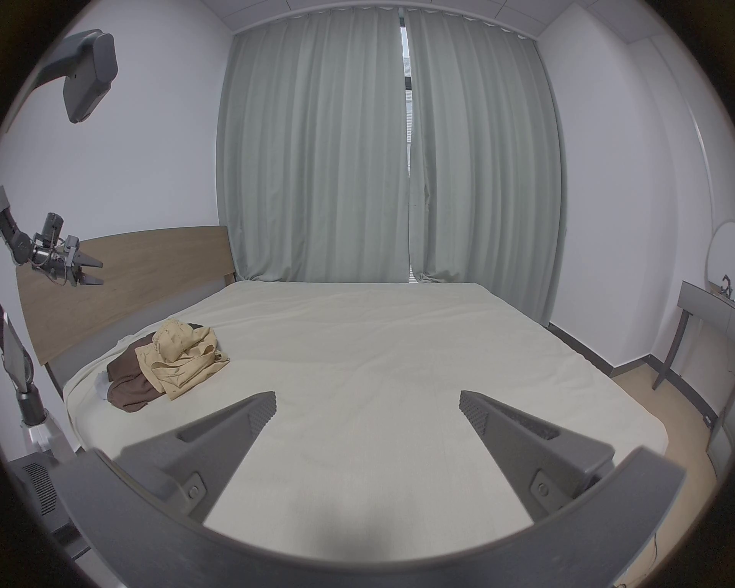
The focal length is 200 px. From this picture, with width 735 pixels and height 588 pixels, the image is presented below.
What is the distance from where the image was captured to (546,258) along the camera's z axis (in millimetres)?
1253

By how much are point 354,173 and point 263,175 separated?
0.70 m

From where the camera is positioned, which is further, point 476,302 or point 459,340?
point 476,302

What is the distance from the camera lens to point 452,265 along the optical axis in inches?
55.14

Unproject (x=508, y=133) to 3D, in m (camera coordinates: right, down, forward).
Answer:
(1.048, -1.190, 1.010)

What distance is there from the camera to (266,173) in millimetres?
1249

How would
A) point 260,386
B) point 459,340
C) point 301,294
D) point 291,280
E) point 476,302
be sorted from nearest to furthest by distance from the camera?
point 260,386 → point 459,340 → point 476,302 → point 301,294 → point 291,280

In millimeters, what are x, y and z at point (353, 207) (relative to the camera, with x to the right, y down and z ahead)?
(-92, -611, 1326)

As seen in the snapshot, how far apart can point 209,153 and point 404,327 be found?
6.279 ft

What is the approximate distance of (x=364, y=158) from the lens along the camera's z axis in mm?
1213

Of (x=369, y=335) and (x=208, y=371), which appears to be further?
(x=369, y=335)

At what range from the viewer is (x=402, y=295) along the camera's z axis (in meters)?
1.17

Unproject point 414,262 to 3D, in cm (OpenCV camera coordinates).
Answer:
(34.9, -23.4, 144.3)

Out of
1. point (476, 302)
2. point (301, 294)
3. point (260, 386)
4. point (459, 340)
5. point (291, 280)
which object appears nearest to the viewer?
point (260, 386)

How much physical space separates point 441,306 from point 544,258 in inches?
43.85

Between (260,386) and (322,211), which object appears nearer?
(260,386)

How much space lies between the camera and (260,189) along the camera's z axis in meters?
1.31

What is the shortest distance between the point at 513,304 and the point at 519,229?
605 millimetres

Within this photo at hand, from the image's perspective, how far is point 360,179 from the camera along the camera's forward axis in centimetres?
126.1

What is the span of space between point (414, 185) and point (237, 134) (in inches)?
57.38

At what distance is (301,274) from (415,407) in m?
1.35

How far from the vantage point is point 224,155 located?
3.808 feet

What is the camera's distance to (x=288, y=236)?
139.0 cm
